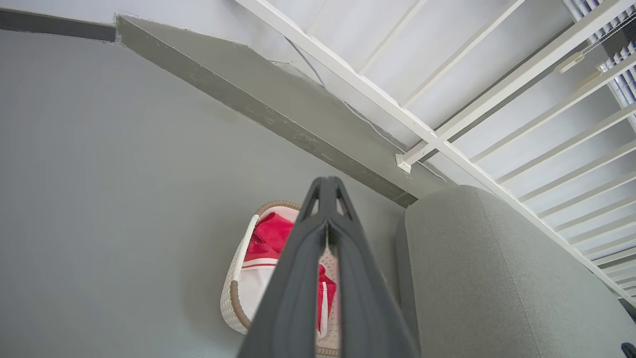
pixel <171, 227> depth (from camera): 46.1 centimetres.
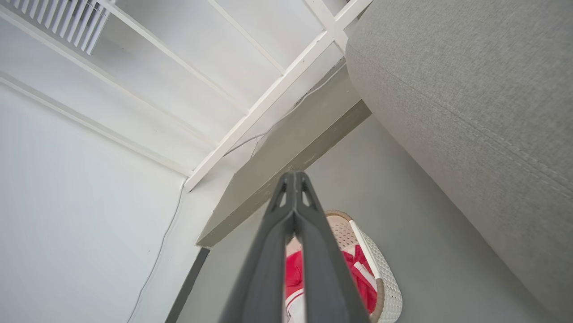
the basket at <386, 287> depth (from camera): 32.5 centimetres.
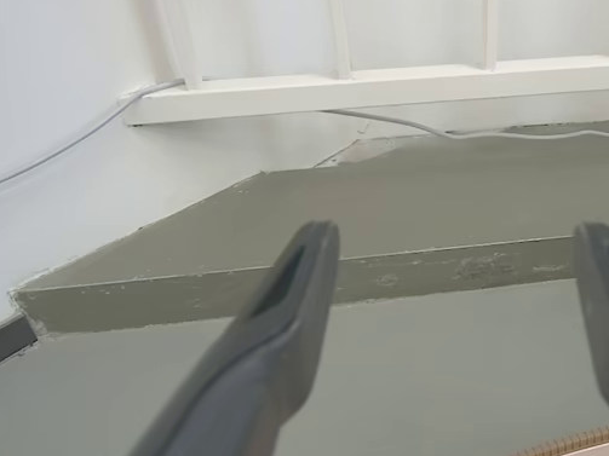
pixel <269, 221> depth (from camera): 85.8 centimetres.
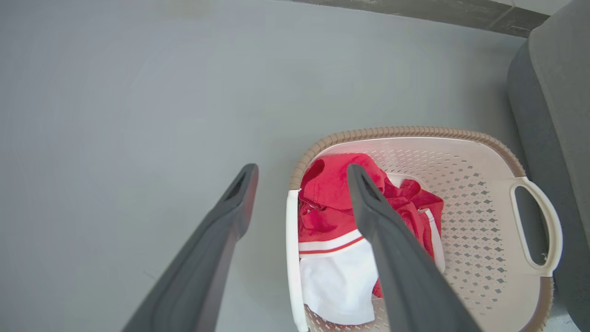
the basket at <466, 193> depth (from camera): 30.7 centimetres.
